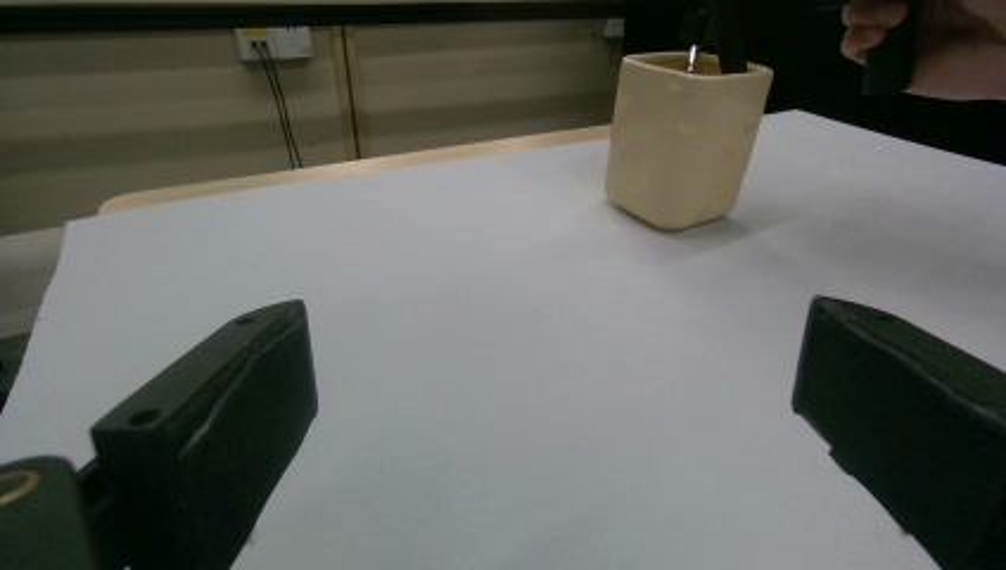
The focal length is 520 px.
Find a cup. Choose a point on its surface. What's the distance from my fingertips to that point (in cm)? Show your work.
Where the fingertips would meet: at (550, 315), depth ≈ 11.2 cm
Cup: at (686, 122), depth ≈ 32.2 cm
Ahead = object depth - fingertip depth = 32.2 - 11.2 = 21.0 cm
Right of the fingertips ≈ 10.6 cm
Down from the fingertips ≈ -10.9 cm
Total distance = √(ahead² + right² + down²) = √(21.0² + 10.6² + (-10.9)²) = 25.9 cm
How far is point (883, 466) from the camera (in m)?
0.075
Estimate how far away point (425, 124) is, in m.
1.608
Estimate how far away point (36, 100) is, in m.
1.095
